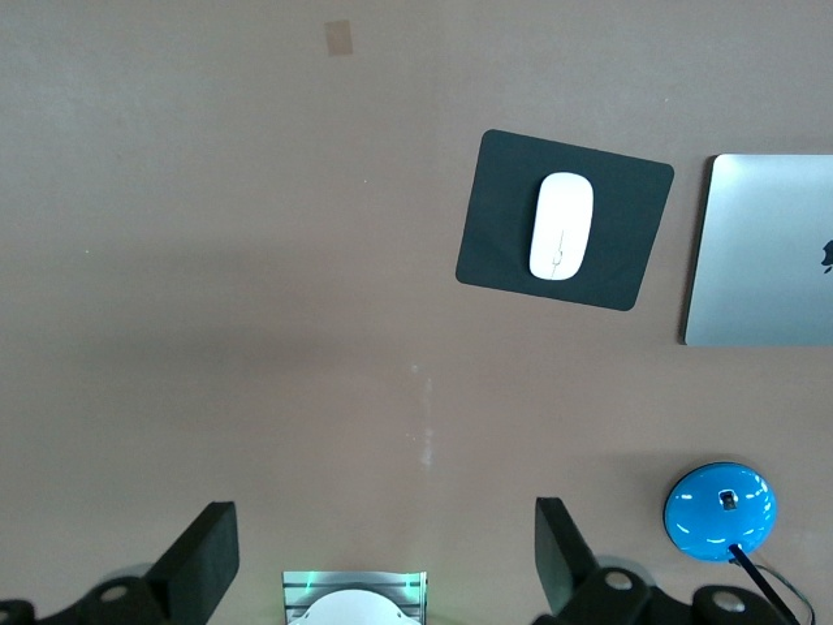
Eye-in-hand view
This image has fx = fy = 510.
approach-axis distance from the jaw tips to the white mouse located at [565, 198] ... 14.4 inches
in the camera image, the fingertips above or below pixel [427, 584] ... above
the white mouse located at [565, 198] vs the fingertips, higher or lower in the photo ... higher
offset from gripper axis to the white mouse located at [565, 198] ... 6.2 inches right, 6.0 inches up
